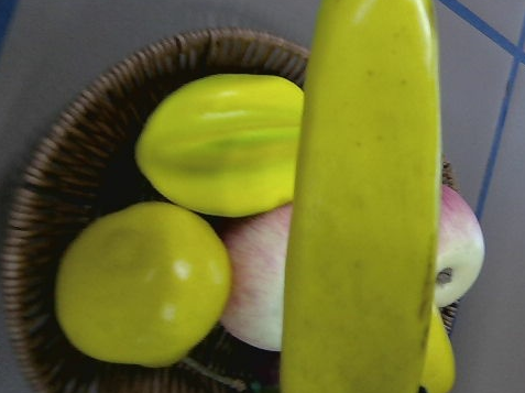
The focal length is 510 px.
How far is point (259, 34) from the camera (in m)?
0.266
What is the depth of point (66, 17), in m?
0.256
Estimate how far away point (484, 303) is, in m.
0.486
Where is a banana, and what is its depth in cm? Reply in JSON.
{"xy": [361, 258], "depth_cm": 10.7}
